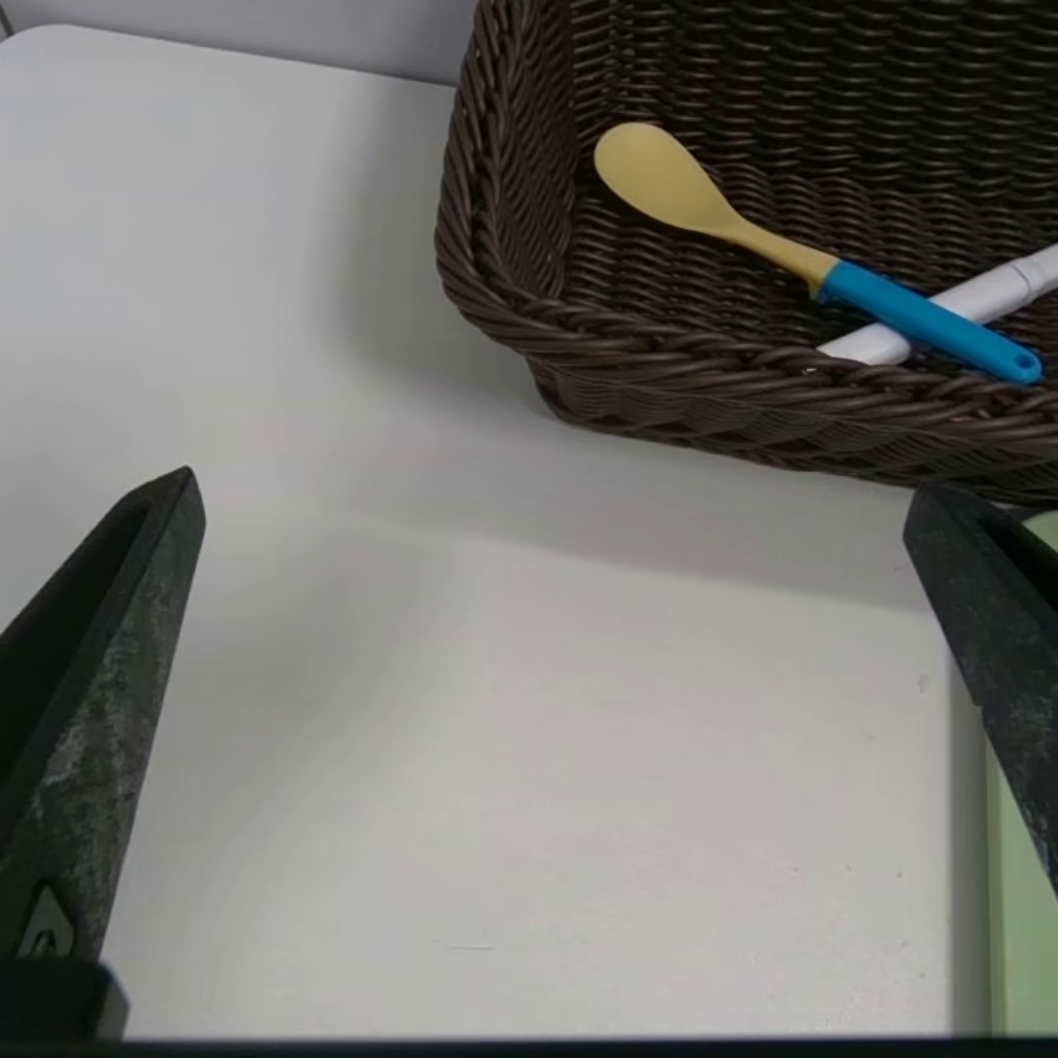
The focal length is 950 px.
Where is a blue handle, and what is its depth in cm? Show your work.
Location: (901, 310)
Opposite edges: (826, 277), (1041, 374)
Size in the image = √((1041 − 826)² + (374 − 277)²) = 236 px
True size ≈ 7.7 cm
Distance = focal length × true size ÷ size in the image = 950 × 7.7 ÷ 236 = 31.0 cm
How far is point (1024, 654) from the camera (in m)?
0.10
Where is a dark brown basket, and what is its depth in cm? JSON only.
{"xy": [933, 134], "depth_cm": 36.6}
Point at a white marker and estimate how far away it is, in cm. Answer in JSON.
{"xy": [1013, 284], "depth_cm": 34.1}
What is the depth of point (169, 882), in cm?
27.6
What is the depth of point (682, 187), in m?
0.36
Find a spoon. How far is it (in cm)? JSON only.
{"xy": [653, 174], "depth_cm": 36.1}
